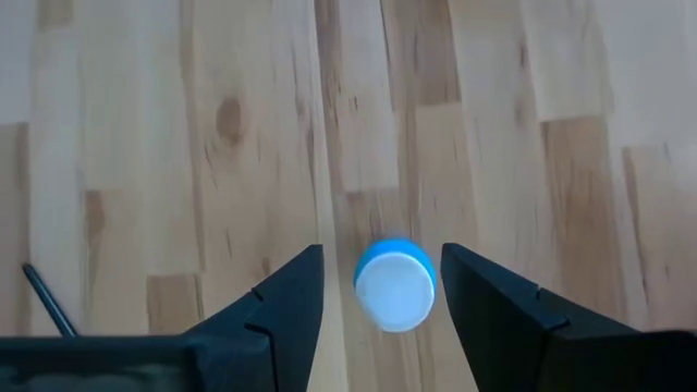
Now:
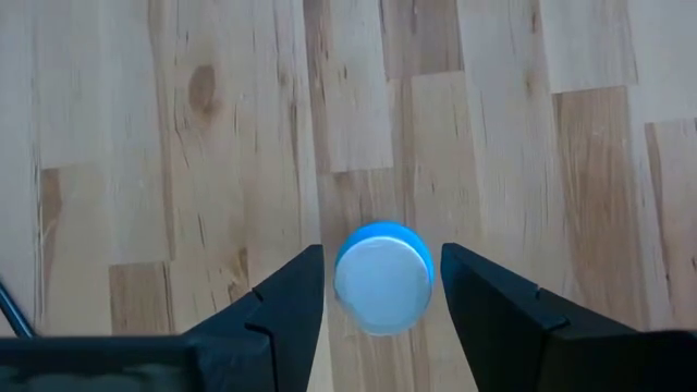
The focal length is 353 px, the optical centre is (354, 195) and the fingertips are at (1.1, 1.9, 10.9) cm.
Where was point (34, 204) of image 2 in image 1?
[79, 221]
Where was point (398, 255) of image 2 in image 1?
[406, 268]
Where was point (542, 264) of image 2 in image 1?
[533, 270]
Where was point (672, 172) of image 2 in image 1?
[647, 189]
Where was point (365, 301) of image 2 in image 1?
[379, 304]
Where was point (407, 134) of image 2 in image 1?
[411, 157]
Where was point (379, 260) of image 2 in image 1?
[394, 272]
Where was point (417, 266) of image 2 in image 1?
[423, 276]
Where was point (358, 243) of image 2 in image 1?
[372, 258]
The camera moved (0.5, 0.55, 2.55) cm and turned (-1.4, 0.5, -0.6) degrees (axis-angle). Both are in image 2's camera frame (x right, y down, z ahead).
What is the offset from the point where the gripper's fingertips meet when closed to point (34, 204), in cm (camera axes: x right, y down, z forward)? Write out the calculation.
Same point in image 1: (79, 221)
Lens distortion: small
With the camera's turn undone = (79, 221) rotated by (1.4, -0.5, 0.6) degrees = (74, 210)
Parallax in x = 74 − 34 = 40 px
Pixels from centre = 74 − 354 = -280 px
Depth = (focal length × move right − pixels from centre × move ahead) ÷ parallax = (353 × 0.5 − (-280) × 2.55) ÷ 40 = (176.5 − (-714)) ÷ 40 = 890.5 ÷ 40 = 22.3 cm
Right of the camera ≈ -20.6 cm
Down from the camera ≈ 0.5 cm
Offset = (right, down, depth) − fingertips = (-20.6, 0.5, 22.3) − (1.1, 1.9, 10.9) = (-21.7, -1.4, 11.4) cm
Would closing now pinch that exact spot? no
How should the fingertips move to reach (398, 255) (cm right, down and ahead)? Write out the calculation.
Same point in image 1: (406, 268)
Lens distortion: small
With the camera's turn undone = (406, 268) rotated by (1.4, -0.5, 0.6) degrees = (402, 259)
Parallax in x = 402 − 398 = 4 px, too small to triangulate
Depth by eye ≈ 9.4 cm
Right of the camera = (x − centre x) × depth ÷ focal length = (398 − 354) × 9.4 ÷ 353 = 1.2 cm
Down from the camera = (y − centre y) × depth ÷ focal length = (255 − 195) × 9.4 ÷ 353 = 1.6 cm
Offset = (right, down, depth) − fingertips = (1.2, 1.6, 9.4) − (1.1, 1.9, 10.9) = (0.1, -0.3, -1.5) cm
Would closing now pinch that exact spot? yes
